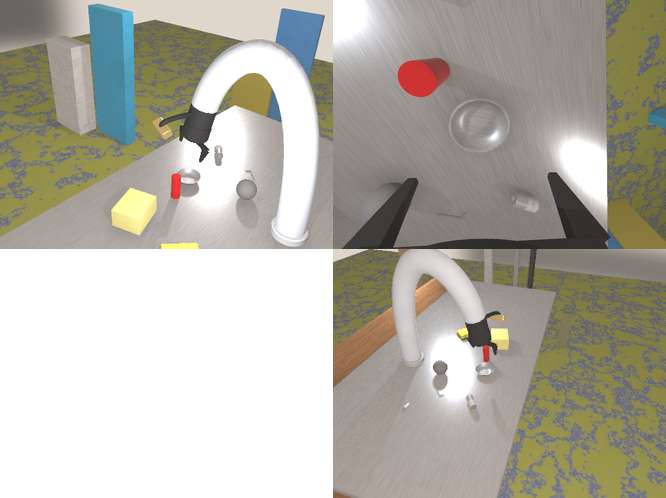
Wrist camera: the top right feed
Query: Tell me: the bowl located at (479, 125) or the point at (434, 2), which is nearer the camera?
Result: the point at (434, 2)
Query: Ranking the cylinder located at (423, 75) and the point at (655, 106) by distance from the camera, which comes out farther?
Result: the point at (655, 106)
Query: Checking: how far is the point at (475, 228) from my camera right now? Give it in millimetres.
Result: 311 millimeters
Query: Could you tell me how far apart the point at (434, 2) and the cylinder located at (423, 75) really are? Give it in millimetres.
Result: 92 millimeters
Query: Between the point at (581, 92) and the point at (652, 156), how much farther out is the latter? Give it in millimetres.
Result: 1523 millimeters
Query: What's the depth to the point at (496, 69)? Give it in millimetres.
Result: 182 millimeters
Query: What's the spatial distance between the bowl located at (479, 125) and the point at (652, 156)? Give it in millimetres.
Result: 2398 millimeters
